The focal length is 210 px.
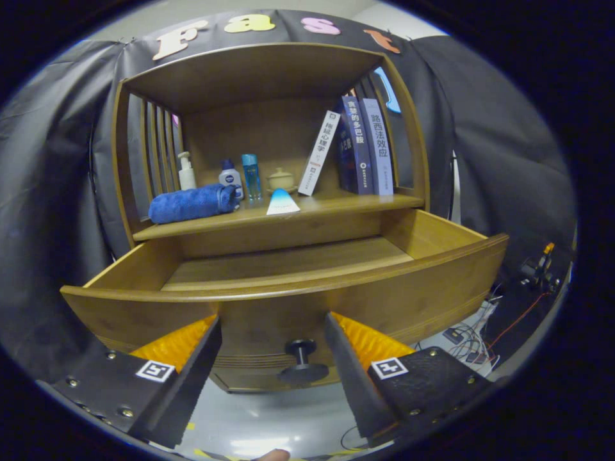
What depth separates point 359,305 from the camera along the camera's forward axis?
144 millimetres

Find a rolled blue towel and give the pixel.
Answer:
[193,203]

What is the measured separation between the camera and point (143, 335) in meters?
0.124

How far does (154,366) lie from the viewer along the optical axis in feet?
0.170

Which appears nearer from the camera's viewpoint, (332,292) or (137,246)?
(332,292)

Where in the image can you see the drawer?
[283, 281]

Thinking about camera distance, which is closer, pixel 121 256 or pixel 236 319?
pixel 236 319

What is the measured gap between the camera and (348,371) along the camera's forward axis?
0.083m

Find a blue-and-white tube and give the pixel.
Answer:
(281, 202)

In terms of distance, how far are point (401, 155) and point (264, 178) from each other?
58.2 cm

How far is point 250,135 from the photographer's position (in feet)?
1.873

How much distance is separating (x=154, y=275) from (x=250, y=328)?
0.281 meters

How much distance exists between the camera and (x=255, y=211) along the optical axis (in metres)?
0.353

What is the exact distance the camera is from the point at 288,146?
60.4cm

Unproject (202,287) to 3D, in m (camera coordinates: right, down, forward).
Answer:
(-0.181, 0.115, 0.322)

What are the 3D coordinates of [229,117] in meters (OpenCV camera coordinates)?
(-0.228, -0.414, 0.538)

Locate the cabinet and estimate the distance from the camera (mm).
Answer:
(270, 128), 575 mm

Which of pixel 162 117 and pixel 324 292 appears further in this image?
pixel 162 117

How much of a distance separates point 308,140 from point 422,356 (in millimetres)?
666

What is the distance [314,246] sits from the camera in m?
0.460

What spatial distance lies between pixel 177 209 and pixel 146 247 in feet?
0.320
